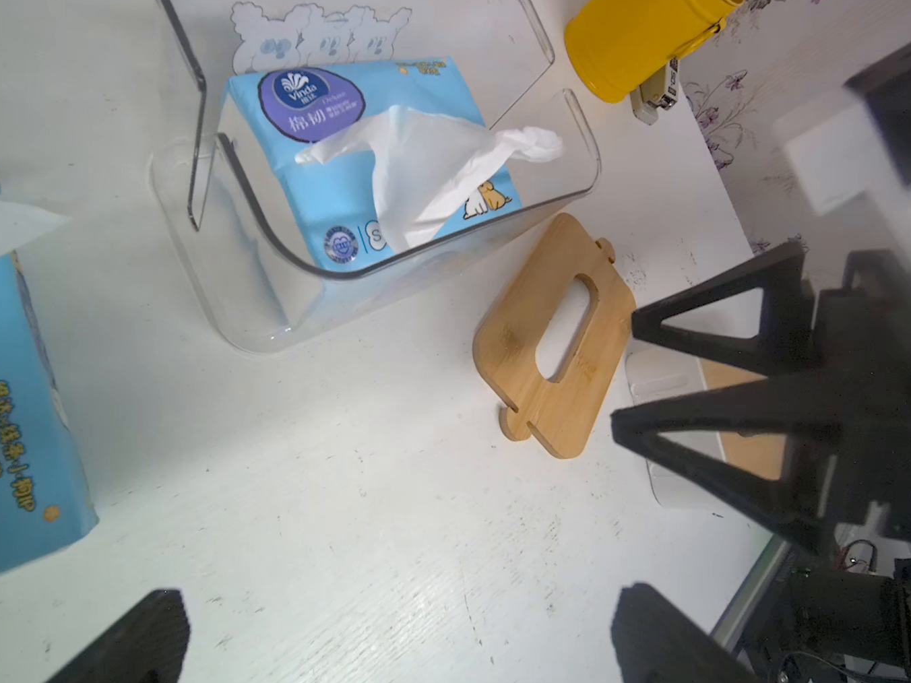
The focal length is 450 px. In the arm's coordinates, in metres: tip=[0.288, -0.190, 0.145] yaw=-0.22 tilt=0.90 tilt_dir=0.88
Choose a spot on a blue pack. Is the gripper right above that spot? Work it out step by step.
Blue pack: pixel (301, 105)
Going straight down, the gripper lands at: (257, 551)
Offset right in the picture: about -0.013 m, ignoring height (the point only appears right of the landing spot because of the viewpoint)
Offset up in the picture: about 0.174 m
Picture right, in the arm's axes = (cos(yaw), sin(yaw)) = (cos(-0.22), sin(-0.22)) = (0.976, -0.218)
Picture up, in the arm's axes = (-sin(yaw), cos(yaw)) = (0.218, 0.976)
Move = offset right * picture right + offset up * picture up = -0.013 * (0.976, -0.218) + 0.174 * (0.218, 0.976) = (0.025, 0.173) m
Goal = tip + move = (0.288, -0.190) + (0.025, 0.173) = (0.313, -0.017) m
Distance to move = sqrt(0.025^2 + 0.173^2) = 0.175 m
Lined up (within 0.02 m)? 0.175 >= 0.02, so no
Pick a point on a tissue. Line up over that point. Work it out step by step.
Tissue: pixel (441, 155)
Going straight down, the gripper lands at: (257, 551)
Offset right in the picture: about 0.040 m
Offset up in the picture: about 0.150 m
Picture right, in the arm's axes = (cos(yaw), sin(yaw)) = (cos(-0.22), sin(-0.22)) = (0.976, -0.218)
Picture up, in the arm's axes = (-sin(yaw), cos(yaw)) = (0.218, 0.976)
Move = offset right * picture right + offset up * picture up = 0.040 * (0.976, -0.218) + 0.150 * (0.218, 0.976) = (0.072, 0.138) m
Goal = tip + move = (0.288, -0.190) + (0.072, 0.138) = (0.360, -0.052) m
Distance to move = sqrt(0.072^2 + 0.138^2) = 0.156 m
Lined up before the move (within 0.02 m)? 0.156 >= 0.02, so no
